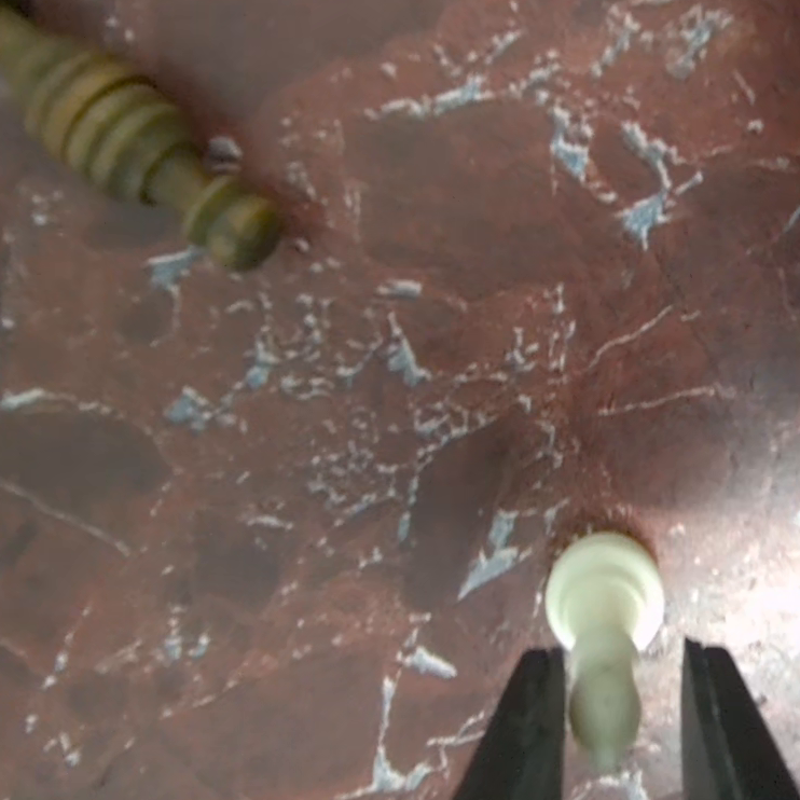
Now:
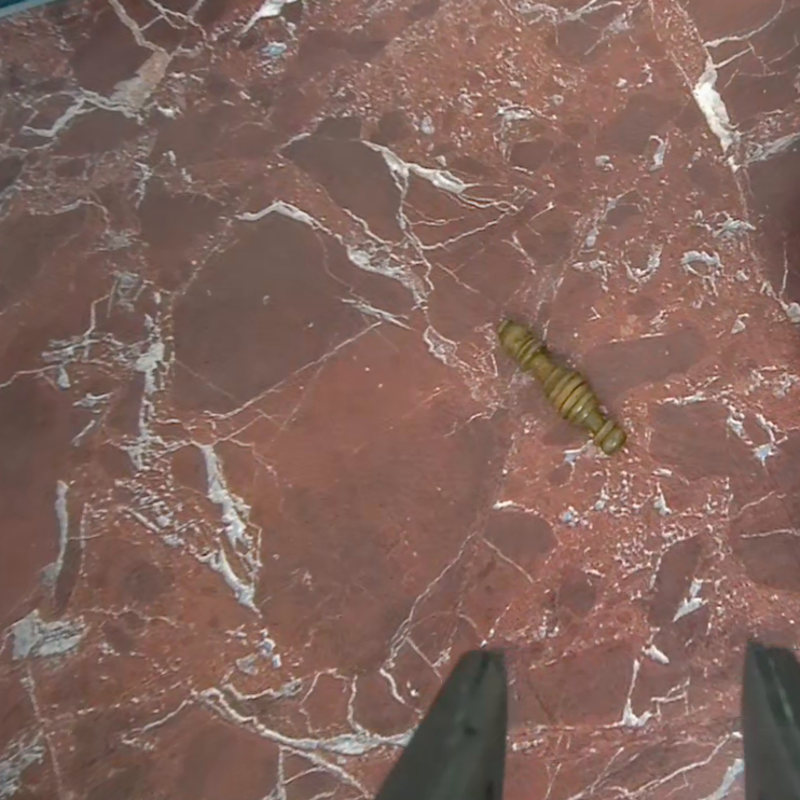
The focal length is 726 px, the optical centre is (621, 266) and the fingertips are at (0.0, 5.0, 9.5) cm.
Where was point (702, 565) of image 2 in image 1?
[514, 483]
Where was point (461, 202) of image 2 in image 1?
out of view
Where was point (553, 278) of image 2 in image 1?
out of view
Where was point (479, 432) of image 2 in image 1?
out of view
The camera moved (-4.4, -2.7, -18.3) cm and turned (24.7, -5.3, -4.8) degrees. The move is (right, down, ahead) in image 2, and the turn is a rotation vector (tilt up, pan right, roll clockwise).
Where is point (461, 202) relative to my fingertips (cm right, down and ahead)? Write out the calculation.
In image 1: out of view, so can't triangulate
Depth by eye ≈ 33.0 cm
Right of the camera ≈ -7.3 cm
Down from the camera ≈ -2.7 cm
Offset = (right, down, depth) - fingertips = (-7.3, -2.7, 33.0) - (0.0, 5.0, 9.5) = (-7.3, -7.7, 23.5) cm
Between the fingers? no
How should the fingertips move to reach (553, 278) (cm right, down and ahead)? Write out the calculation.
In image 1: out of view, so can't triangulate
Depth by eye ≈ 31.7 cm
Right of the camera = (x - centre x) * depth / focal length = (553 - 621) * 31.7 / 726 = -3.0 cm
Down from the camera = (y - centre y) * depth / focal length = (278 - 266) * 31.7 / 726 = 0.5 cm
Offset = (right, down, depth) - fingertips = (-3.0, 0.5, 31.7) - (0.0, 5.0, 9.5) = (-3.0, -4.5, 22.2) cm
Between the fingers? no
